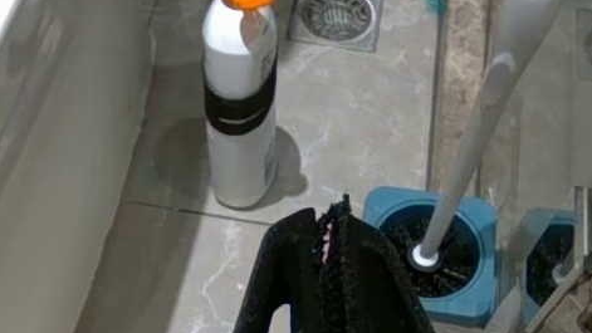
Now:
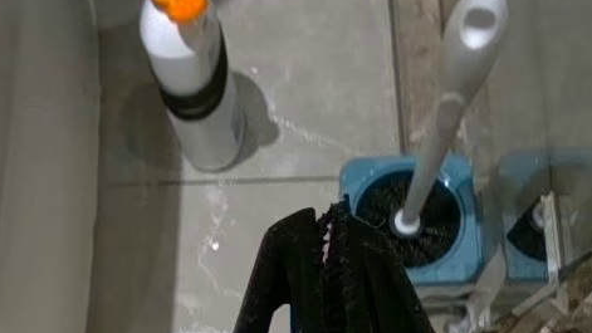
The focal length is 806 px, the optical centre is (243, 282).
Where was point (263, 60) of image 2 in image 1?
[304, 121]
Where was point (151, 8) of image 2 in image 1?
[219, 1]
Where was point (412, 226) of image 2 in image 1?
[429, 260]
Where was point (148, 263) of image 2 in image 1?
[153, 281]
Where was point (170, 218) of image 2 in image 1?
[184, 243]
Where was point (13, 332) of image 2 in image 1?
[5, 288]
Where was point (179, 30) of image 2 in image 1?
[240, 25]
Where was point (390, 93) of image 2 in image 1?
[421, 173]
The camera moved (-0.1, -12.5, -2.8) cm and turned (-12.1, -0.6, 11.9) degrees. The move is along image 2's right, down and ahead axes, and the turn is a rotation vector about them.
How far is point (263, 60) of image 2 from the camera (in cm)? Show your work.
In image 1: (304, 121)
Lens distortion: small
Without the rotation = (304, 121) rotated by (12.1, 0.6, -11.9) degrees = (262, -77)
Disparity in y = -77 - 60 = -137 px
Pixels from centre = -77 - 282 = -359 px
Depth = (focal length × move down - pixels from centre × move ahead) / disparity = (806 × (-12.5) - (-359) × (-2.8)) / (-137) = (-10075 - 1005.2) / (-137) = -11080.2 / (-137) = 80.9 cm
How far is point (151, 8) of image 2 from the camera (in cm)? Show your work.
In image 1: (219, 1)
Lens distortion: small
Without the rotation = (219, 1) rotated by (12.1, 0.6, -11.9) degrees = (143, -195)
Disparity in y = -195 - 8 = -203 px
Pixels from centre = -195 - 282 = -477 px
Depth = (focal length × move down - pixels from centre × move ahead) / disparity = (806 × (-12.5) - (-477) × (-2.8)) / (-203) = (-10075 - 1335.6) / (-203) = -11410.6 / (-203) = 56.2 cm
